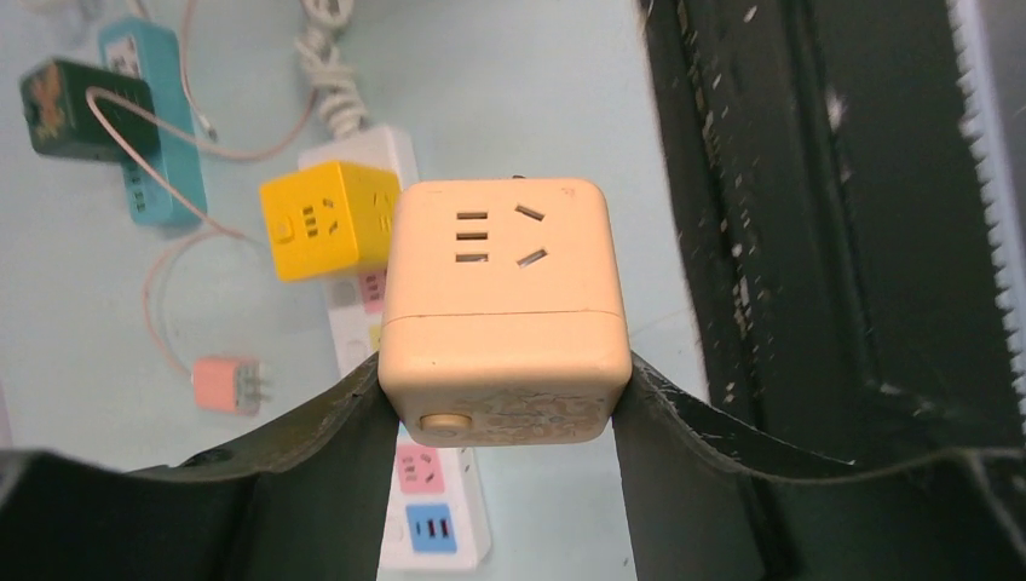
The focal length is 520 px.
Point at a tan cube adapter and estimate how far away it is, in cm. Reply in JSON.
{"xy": [503, 366], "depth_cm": 11.0}
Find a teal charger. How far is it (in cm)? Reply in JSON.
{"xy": [137, 42], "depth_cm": 40.1}
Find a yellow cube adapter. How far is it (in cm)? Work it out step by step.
Position in the image: (329, 205)
Edge pixels: (325, 162), (342, 270)
Size in the image = sqrt((342 - 325)**2 + (270 - 162)**2) = 109 px
Actual size ~ 5.9 cm
Depth = focal length * actual size / size in the image = 520 * 5.9 / 109 = 28.1 cm
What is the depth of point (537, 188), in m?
0.133
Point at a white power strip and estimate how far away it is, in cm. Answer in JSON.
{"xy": [436, 539], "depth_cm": 35.0}
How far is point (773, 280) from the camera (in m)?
0.294
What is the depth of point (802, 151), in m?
0.284
